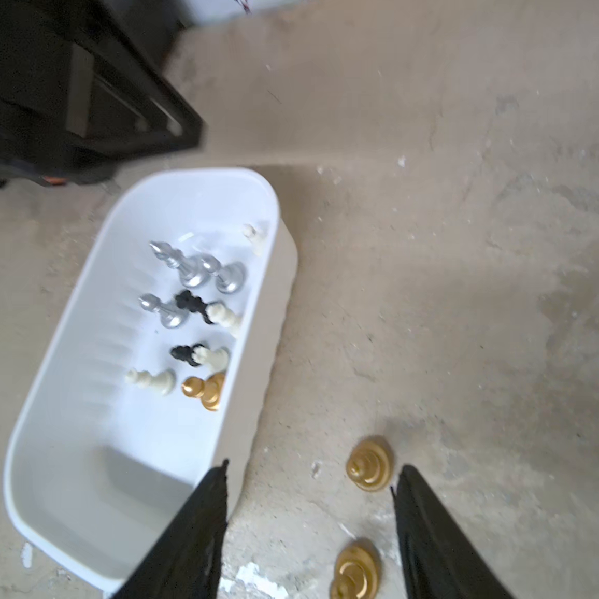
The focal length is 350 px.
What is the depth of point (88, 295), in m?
0.276
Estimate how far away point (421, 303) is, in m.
0.239
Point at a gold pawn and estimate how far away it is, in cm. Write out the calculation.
Location: (371, 459)
Endpoints: (354, 482), (388, 448)
Apparent size = sqrt((388 - 354)**2 + (482 - 448)**2) = 48 px
Real size ~ 2.7 cm
Depth = focal length * real size / apparent size = 350 * 2.7 / 48 = 19.7 cm
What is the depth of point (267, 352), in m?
0.238
